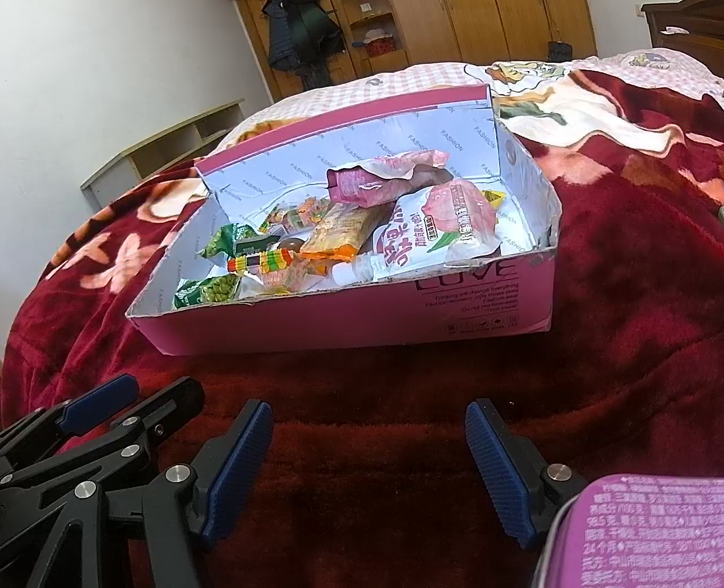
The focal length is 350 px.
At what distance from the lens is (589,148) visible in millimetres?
287

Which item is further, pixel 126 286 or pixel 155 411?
pixel 126 286

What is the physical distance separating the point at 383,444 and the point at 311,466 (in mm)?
33

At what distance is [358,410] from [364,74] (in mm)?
3326

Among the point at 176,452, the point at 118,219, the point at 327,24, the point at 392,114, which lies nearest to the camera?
the point at 176,452

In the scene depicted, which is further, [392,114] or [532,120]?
[532,120]

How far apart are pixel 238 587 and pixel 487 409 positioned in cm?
12.6

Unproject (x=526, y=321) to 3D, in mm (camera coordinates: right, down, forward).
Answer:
(80, 13, 154)

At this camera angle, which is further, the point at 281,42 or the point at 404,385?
the point at 281,42

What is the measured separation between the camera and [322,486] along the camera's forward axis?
0.128 meters

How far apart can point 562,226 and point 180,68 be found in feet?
8.820

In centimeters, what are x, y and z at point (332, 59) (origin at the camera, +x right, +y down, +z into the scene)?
(-29.1, -225.1, 273.8)

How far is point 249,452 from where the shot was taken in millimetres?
86

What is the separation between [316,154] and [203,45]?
9.443ft

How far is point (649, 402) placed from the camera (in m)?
0.098

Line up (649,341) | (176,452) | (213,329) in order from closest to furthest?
1. (649,341)
2. (176,452)
3. (213,329)

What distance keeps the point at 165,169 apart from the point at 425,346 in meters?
1.669

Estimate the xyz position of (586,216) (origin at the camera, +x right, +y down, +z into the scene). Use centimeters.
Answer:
(13.5, -4.9, 17.3)

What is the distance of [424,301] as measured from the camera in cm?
15.1

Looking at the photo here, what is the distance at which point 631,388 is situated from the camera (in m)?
0.109

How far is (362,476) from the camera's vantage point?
0.417 ft

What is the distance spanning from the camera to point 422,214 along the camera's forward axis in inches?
7.89

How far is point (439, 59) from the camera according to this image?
7.270ft
